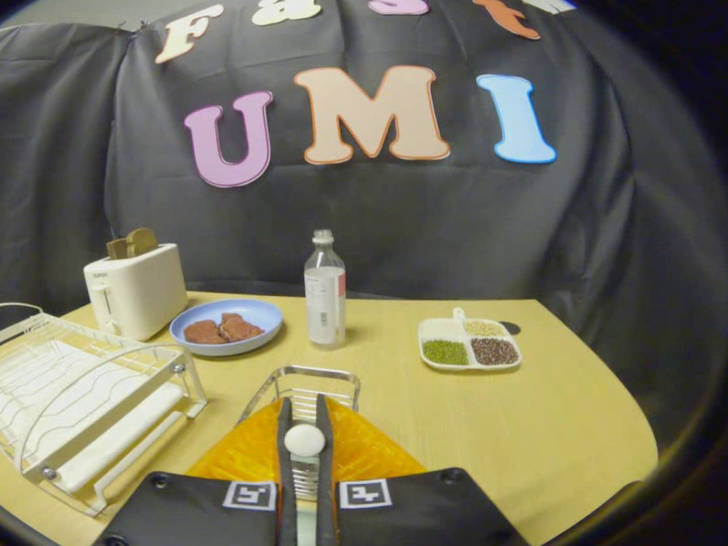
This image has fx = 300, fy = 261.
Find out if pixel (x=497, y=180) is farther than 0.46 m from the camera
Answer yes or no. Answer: Yes
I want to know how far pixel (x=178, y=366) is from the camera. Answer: Approximately 0.247 m
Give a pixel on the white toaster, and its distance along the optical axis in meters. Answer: (x=138, y=288), 0.400 m
